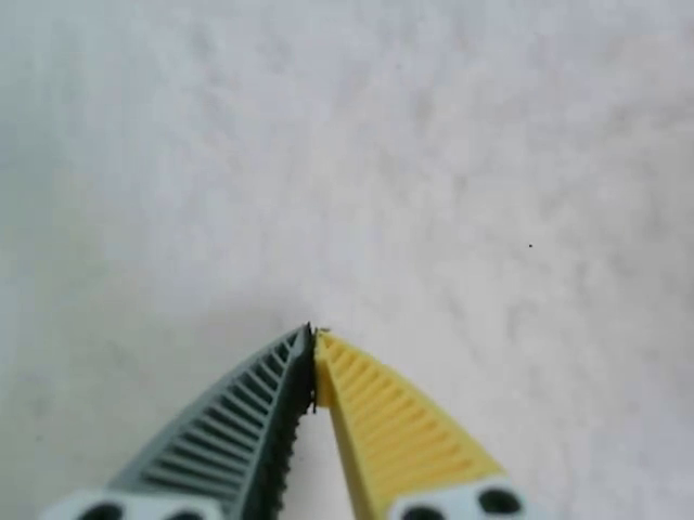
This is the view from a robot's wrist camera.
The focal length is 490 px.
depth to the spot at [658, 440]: 13.4 cm
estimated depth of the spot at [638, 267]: 14.1 cm
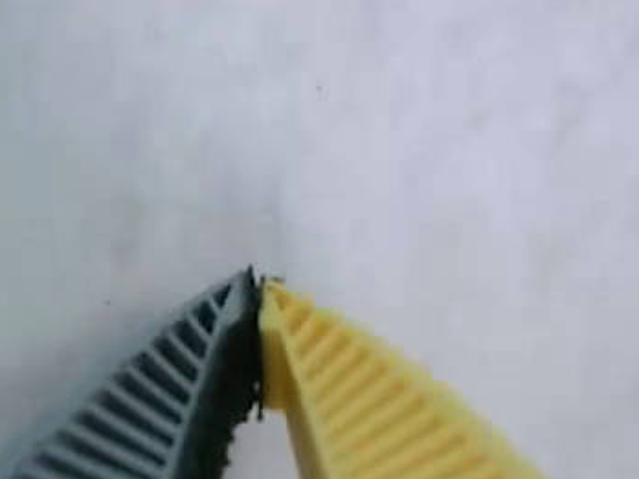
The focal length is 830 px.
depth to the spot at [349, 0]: 14.5 cm
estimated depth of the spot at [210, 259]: 14.4 cm
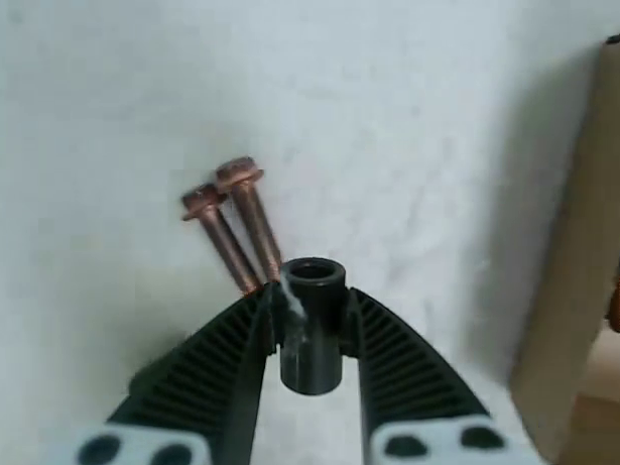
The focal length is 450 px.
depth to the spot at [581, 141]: 17.1 cm
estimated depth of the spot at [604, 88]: 15.9 cm
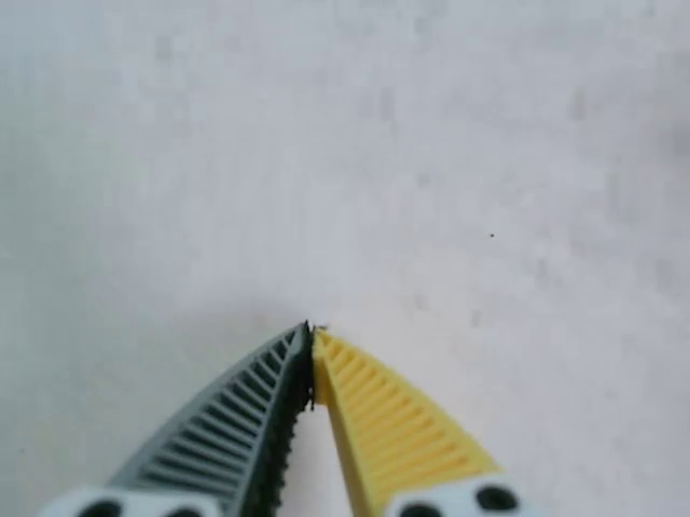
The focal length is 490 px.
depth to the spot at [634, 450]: 13.7 cm
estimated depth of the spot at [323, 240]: 15.3 cm
